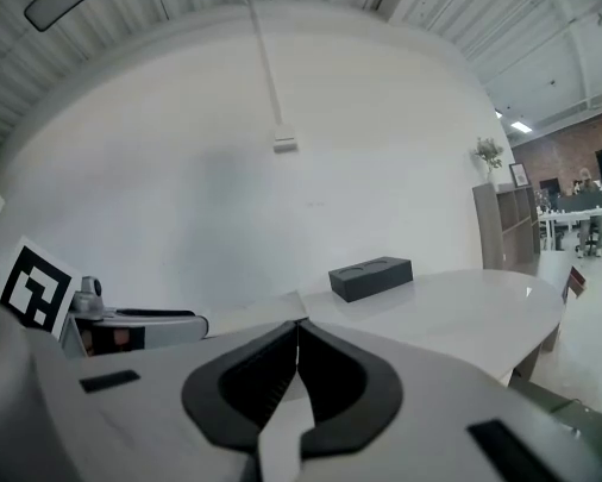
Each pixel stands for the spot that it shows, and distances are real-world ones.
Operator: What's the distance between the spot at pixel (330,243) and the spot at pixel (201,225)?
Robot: 18.2 inches
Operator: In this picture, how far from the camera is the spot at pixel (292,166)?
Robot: 24.5 inches
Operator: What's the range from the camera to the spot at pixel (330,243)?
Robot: 25.5 inches
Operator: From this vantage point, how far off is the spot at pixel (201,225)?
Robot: 22.8 inches
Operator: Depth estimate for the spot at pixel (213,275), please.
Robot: 23.1 inches
